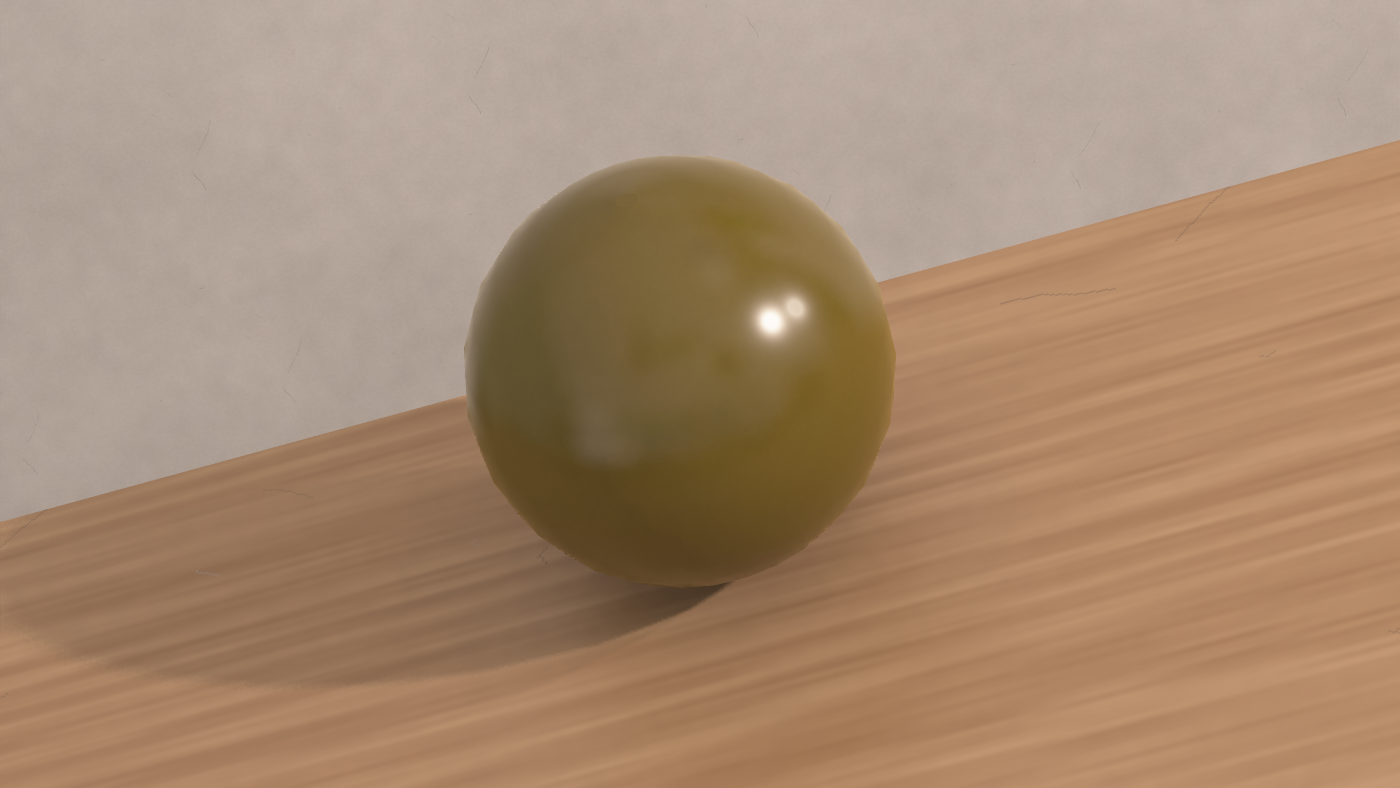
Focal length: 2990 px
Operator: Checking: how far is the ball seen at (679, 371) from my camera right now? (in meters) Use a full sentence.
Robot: Along the camera's viewing axis, the ball seen at (679, 371) is 0.365 metres out.
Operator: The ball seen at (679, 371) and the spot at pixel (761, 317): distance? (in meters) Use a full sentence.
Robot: The 3D distance between the ball seen at (679, 371) and the spot at pixel (761, 317) comes to 0.012 metres.
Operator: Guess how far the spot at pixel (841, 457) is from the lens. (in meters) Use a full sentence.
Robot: The distance between the camera and the spot at pixel (841, 457) comes out to 0.377 metres.
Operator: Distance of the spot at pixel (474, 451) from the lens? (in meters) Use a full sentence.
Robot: The camera sees the spot at pixel (474, 451) at a depth of 0.437 metres.
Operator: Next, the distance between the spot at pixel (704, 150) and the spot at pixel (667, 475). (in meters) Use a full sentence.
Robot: As the crow flies, the spot at pixel (704, 150) to the spot at pixel (667, 475) is 0.377 metres.
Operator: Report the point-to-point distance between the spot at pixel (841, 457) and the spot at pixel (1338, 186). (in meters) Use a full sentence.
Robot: Taking depth into account, the spot at pixel (841, 457) and the spot at pixel (1338, 186) are 0.104 metres apart.
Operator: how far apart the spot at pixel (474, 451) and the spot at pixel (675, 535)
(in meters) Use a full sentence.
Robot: The Euclidean distance from the spot at pixel (474, 451) to the spot at pixel (675, 535) measures 0.070 metres.
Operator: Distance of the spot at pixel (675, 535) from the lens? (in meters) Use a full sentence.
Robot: Seen from the camera, the spot at pixel (675, 535) lies at a depth of 0.374 metres.
